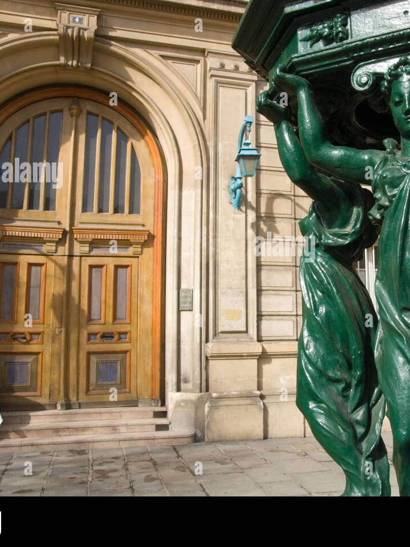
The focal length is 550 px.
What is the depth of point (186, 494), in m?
5.230
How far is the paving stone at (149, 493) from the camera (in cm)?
525.4
